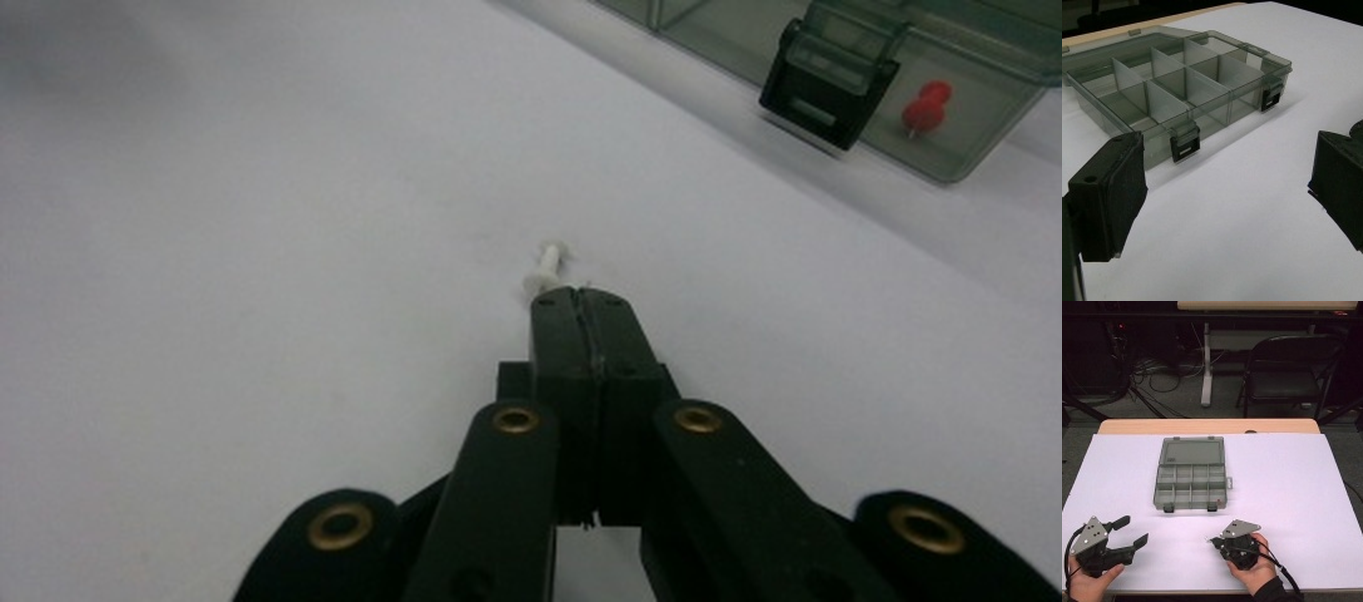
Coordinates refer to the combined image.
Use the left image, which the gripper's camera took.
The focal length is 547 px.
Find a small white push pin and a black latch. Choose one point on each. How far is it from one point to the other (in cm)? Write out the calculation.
Small white push pin: at (547, 267), depth ≈ 12.4 cm
Black latch: at (830, 84), depth ≈ 13.1 cm
Offset across the image ≈ 8.2 cm
Depth offset = 13.1 - 12.4 = 0.7 cm
Total distance = sqrt(offset across the image^2 + depth offset^2) = sqrt(8.2^2 + 0.7^2) = 8.2 cm
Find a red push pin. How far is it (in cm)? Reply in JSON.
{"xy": [923, 109], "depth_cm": 12.5}
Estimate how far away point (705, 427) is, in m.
0.068
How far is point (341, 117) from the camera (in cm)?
16.2
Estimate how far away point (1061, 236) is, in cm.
12.7
